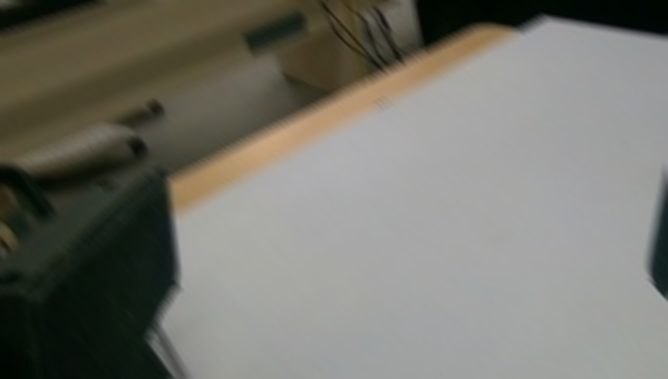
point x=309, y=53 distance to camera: 77.9 inches
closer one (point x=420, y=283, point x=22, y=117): Point x=420, y=283
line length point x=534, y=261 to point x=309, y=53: 69.7 inches
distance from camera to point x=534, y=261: 12.5 inches
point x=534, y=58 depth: 21.4 inches
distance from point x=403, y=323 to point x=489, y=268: 2.6 inches
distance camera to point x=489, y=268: 12.7 inches
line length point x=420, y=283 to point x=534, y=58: 13.4 inches
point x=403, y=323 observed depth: 11.9 inches
